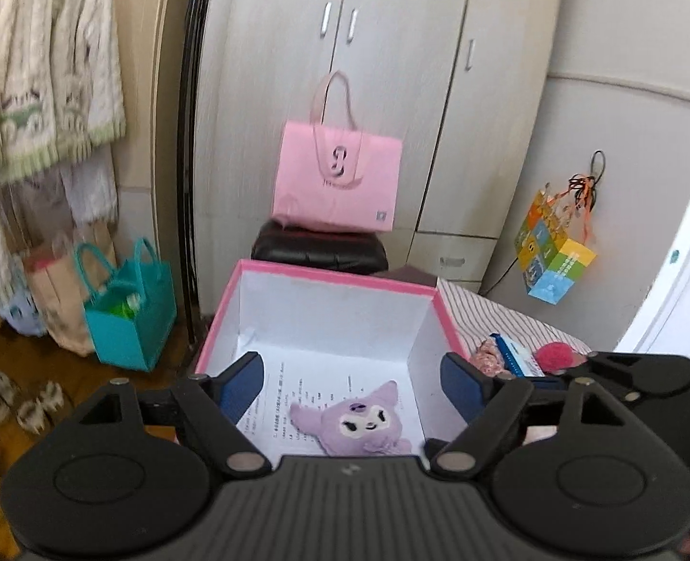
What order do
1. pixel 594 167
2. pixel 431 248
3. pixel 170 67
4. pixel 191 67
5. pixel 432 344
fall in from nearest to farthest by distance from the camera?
pixel 432 344
pixel 191 67
pixel 594 167
pixel 170 67
pixel 431 248

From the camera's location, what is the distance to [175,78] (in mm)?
941

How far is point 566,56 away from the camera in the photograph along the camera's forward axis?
0.844 metres

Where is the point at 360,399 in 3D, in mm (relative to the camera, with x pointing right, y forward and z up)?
(14, 318, -110)

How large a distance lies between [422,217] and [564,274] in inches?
19.62

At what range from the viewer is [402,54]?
840 mm

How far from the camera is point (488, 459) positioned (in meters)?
0.061

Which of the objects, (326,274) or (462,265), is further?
(462,265)

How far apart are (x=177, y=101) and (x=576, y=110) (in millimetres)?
1282

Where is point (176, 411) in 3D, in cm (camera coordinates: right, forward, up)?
(-4.6, 8.7, -3.6)

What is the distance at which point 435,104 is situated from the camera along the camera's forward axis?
937 millimetres

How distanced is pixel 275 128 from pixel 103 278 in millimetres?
684

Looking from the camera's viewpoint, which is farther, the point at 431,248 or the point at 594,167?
the point at 431,248

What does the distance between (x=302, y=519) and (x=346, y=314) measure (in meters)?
0.331

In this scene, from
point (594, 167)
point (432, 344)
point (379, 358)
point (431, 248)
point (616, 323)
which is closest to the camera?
point (432, 344)

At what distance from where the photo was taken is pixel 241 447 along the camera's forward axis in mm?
67

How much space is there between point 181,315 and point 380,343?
101.8 cm

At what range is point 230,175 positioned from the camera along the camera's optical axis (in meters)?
0.956

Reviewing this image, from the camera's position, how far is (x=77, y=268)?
0.803 meters

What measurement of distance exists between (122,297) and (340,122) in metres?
0.808

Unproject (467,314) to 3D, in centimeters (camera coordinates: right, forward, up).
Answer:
(19.6, 55.5, -5.6)

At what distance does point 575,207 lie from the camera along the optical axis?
0.812 metres
